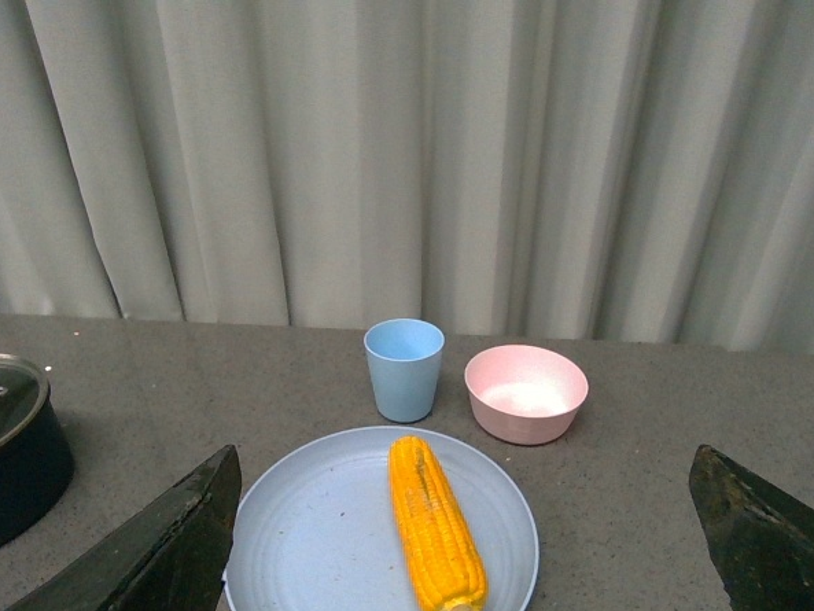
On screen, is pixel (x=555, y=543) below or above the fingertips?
Below
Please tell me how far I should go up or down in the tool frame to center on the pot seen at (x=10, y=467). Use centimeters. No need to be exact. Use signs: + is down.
22
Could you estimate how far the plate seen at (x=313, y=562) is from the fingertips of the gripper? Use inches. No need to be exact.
14
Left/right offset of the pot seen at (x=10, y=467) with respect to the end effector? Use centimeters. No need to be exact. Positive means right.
-31
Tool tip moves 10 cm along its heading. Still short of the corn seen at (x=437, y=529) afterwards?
Yes
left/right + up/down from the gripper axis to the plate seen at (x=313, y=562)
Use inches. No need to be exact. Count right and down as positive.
[-3, 11]
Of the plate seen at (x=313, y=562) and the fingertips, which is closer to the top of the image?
The fingertips
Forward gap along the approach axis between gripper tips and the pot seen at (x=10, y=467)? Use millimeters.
226
